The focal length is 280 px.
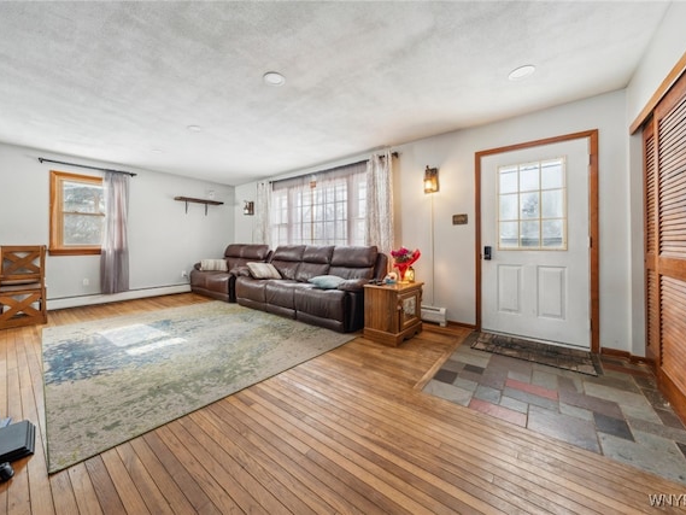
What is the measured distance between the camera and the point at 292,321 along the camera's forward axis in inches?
144

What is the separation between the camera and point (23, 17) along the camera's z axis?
1622 mm

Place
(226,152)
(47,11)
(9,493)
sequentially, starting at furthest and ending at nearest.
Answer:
1. (226,152)
2. (47,11)
3. (9,493)

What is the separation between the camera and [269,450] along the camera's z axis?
1414mm

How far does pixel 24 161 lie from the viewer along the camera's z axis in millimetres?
3872

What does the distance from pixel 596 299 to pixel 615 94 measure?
1.89 meters

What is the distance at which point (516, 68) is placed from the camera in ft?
7.34

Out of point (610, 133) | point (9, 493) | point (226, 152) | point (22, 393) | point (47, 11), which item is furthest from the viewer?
point (226, 152)

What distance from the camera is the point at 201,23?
1.72m

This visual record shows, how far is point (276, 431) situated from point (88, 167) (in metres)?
5.35

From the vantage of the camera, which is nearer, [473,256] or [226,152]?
[473,256]

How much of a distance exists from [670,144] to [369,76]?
2113 mm

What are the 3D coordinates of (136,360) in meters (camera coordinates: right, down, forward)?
(-1.86, 0.92, 2.44)

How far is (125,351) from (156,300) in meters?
2.69

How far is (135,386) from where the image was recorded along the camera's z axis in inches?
78.1

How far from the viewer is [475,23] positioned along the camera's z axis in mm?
1779

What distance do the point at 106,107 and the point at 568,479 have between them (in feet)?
14.8

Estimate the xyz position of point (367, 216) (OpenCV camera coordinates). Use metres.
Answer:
(0.35, -0.61, 4.13)

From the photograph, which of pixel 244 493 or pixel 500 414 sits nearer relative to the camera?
pixel 244 493

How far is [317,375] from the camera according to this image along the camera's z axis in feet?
7.26

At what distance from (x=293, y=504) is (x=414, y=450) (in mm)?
642

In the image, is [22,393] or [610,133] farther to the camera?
[610,133]

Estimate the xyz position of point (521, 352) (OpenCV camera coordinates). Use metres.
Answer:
(1.69, 0.91, 2.69)
